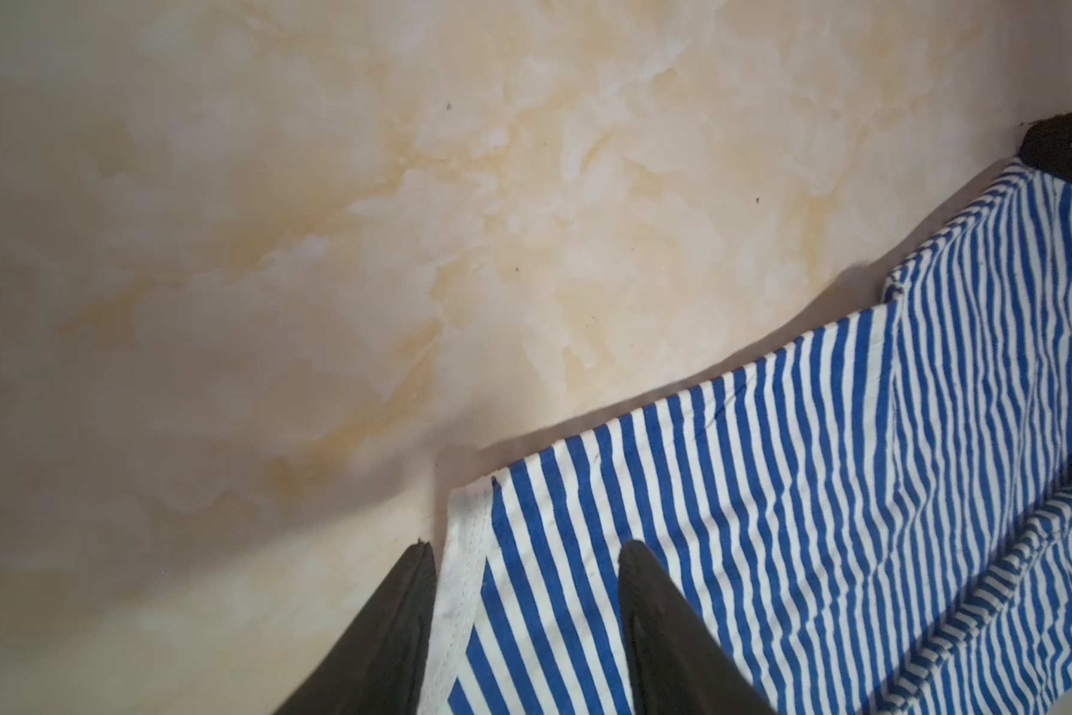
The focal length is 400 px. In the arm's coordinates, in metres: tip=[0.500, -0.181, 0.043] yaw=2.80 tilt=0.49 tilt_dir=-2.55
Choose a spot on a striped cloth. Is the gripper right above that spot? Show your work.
Striped cloth: at (851, 493)
Going straight down, the gripper lands at: (493, 519)
Offset right in the image ~ 0.161 m
Offset up in the image ~ -0.016 m (as if seen from straight overhead; perspective puts the point's pixel above the landing spot)
Image right, in the arm's axes = (cos(yaw), sin(yaw)) = (cos(2.80), sin(2.80)) = (-0.942, 0.335)
Image up, in the arm's axes = (-sin(yaw), cos(yaw)) = (-0.335, -0.942)
Move = offset right * image right + offset up * image up = 0.161 * (-0.942, 0.335) + (-0.016) * (-0.335, -0.942) = (-0.146, 0.069) m
Goal = tip + move = (0.500, -0.181) + (-0.146, 0.069) = (0.354, -0.112) m
Distance to move = sqrt((-0.146)**2 + 0.069**2) = 0.161 m
Lined up (within 0.02 m)? 0.161 >= 0.02, so no
